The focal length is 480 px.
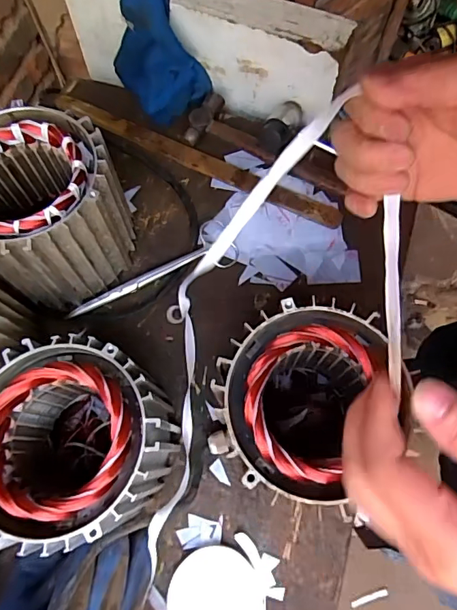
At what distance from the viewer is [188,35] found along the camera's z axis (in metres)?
0.52

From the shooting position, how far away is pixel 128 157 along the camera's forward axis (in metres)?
0.56

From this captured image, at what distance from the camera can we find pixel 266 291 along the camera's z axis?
523 mm

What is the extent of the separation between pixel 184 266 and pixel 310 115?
0.806 feet

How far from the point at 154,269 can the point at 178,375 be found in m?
0.11

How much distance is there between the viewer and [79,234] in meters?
0.41

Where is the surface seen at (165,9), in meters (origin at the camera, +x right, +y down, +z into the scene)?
(-0.067, -0.322, 0.488)

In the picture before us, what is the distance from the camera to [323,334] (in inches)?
14.07

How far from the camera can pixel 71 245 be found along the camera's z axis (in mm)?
416

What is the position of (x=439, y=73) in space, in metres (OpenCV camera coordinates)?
(0.103, -0.115, 0.219)

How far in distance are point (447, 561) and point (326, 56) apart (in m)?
0.47

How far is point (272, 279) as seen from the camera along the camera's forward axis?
52.6 centimetres

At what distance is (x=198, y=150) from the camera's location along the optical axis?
555mm

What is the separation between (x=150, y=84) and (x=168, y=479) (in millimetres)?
428

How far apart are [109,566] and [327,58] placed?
513 mm

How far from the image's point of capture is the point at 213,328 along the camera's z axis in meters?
0.51

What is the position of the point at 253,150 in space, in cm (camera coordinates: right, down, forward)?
(3.2, -18.8, 55.2)
